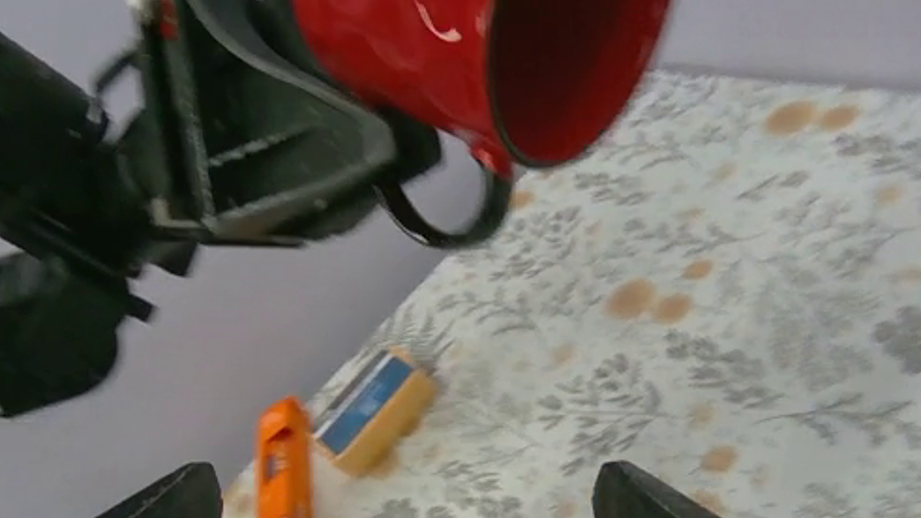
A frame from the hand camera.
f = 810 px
To bring the tool in line with the mug at (x=481, y=23), nudge it right.
